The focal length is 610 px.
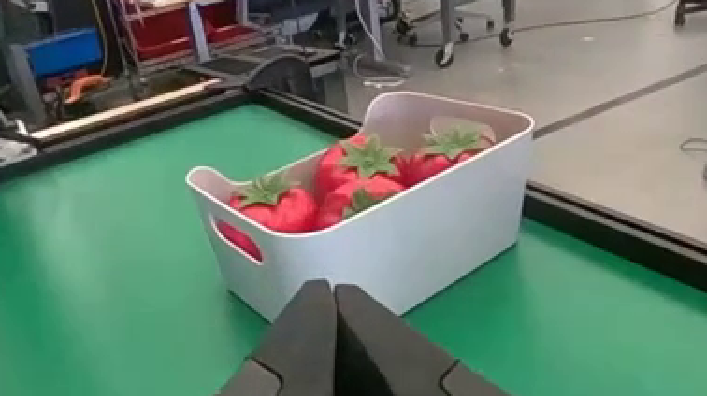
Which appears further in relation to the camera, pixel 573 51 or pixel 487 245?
pixel 573 51

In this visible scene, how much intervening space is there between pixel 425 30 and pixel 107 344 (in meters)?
4.269

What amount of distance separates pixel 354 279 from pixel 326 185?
108 millimetres

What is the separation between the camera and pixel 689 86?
10.062ft

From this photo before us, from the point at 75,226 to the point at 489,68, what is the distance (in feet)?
11.286

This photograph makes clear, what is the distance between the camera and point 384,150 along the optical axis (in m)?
0.422

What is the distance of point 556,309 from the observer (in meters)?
0.358

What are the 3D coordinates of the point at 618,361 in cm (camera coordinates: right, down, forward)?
(12.9, 8.1, 31.7)

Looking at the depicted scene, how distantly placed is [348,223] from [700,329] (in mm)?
190

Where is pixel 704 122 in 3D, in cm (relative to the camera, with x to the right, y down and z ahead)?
(142.0, -30.9, 267.6)

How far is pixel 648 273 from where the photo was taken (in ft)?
1.240

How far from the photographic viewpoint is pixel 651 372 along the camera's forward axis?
309 millimetres

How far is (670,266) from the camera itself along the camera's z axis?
37.1 cm

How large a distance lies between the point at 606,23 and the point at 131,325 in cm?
445.4

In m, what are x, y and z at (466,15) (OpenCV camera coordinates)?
(0.790, -1.303, 4.490)

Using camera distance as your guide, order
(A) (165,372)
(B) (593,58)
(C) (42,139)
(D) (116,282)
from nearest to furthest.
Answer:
(A) (165,372) < (D) (116,282) < (C) (42,139) < (B) (593,58)

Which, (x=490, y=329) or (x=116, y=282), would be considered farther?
(x=116, y=282)

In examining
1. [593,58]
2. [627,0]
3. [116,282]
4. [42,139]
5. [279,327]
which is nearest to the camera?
[279,327]

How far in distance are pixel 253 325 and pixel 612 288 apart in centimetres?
21.1

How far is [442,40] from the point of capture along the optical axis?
12.601ft

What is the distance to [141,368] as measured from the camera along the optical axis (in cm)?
34.1

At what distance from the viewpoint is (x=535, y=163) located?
254.6 cm
